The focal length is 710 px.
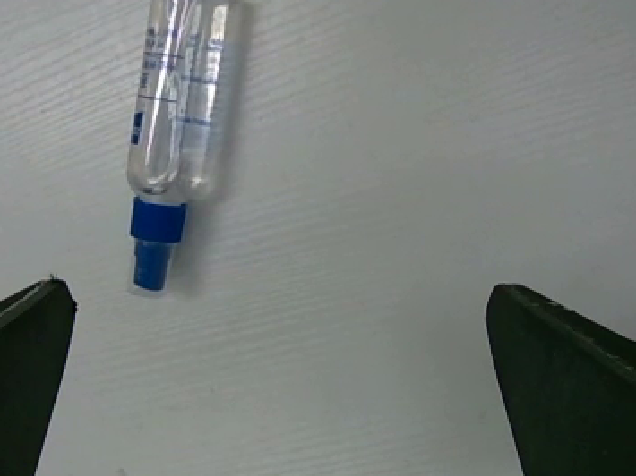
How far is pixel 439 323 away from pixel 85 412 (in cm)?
17.1

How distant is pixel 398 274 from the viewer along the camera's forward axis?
292 millimetres

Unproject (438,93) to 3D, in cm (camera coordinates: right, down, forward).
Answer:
(4.7, -5.7, 28.0)

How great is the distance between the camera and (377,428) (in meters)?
0.30

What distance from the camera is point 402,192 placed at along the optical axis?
28.8 centimetres

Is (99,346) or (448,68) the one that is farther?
(99,346)

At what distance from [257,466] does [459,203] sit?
0.14 meters

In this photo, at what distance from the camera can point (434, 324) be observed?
0.954 ft

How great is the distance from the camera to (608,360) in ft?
0.33

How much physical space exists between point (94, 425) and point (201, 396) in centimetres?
5.8

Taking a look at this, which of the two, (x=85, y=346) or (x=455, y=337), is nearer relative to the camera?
(x=455, y=337)

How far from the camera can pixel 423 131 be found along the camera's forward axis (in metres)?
0.28

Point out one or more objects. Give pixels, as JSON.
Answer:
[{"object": "clear tube", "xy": [178, 124]}]

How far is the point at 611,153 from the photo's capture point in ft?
0.88

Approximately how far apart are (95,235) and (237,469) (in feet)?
0.41

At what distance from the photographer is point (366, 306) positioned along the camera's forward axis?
0.30 metres

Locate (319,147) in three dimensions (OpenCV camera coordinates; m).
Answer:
(0.001, -0.038, 0.293)

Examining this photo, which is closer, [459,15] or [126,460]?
[459,15]
